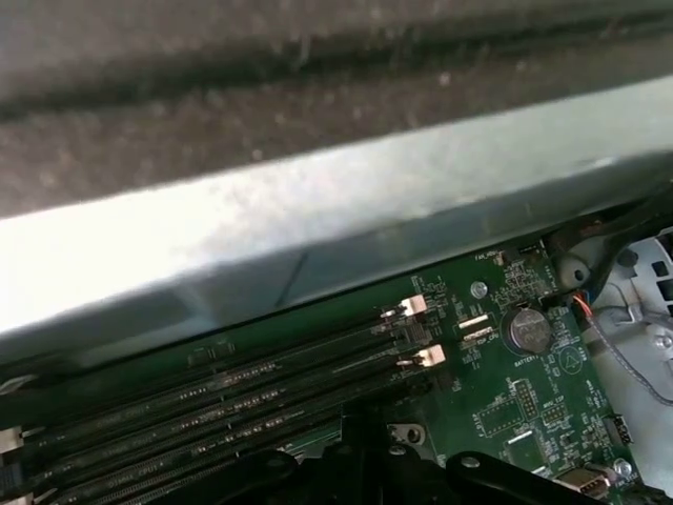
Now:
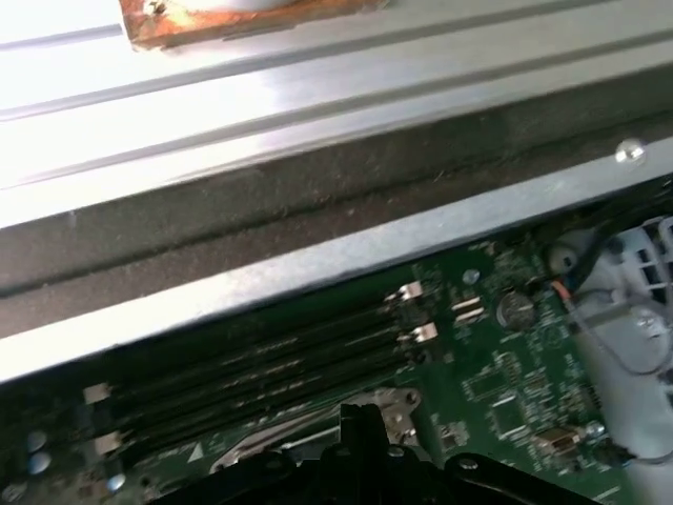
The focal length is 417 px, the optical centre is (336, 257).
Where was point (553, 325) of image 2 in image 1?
[570, 346]
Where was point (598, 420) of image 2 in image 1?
[625, 457]
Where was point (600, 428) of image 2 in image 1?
[628, 467]
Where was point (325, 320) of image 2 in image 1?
[310, 341]
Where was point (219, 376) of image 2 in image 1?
[175, 413]
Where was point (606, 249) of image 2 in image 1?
[616, 263]
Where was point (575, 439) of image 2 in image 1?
[607, 483]
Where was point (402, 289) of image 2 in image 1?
[401, 304]
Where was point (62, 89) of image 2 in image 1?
out of view
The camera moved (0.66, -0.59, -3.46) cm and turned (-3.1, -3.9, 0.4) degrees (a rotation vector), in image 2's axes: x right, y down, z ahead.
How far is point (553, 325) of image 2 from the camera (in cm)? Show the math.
In image 1: (570, 346)
Lens distortion: small
With the camera's turn undone = (570, 346) rotated by (3.1, 3.9, -0.4) degrees = (607, 324)
Parallax in x = 607 - 553 = 54 px
Pixels from centre = 607 - 336 = 271 px
Depth = (focal length * move right - pixels from centre * move ahead) / parallax = (417 * 0.66 - 271 * (-3.46)) / 54 = (275.22 - (-937.66)) / 54 = 1212.88 / 54 = 22.5 cm
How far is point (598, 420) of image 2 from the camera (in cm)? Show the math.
In image 1: (625, 457)
Lens distortion: small
With the camera's turn undone = (625, 457) rotated by (3.1, 3.9, -0.4) degrees = (663, 437)
Parallax in x = 663 - 598 = 65 px
Pixels from centre = 663 - 336 = 327 px
Depth = (focal length * move right - pixels from centre * move ahead) / parallax = (417 * 0.66 - 327 * (-3.46)) / 65 = (275.22 - (-1131.42)) / 65 = 1406.64 / 65 = 21.6 cm
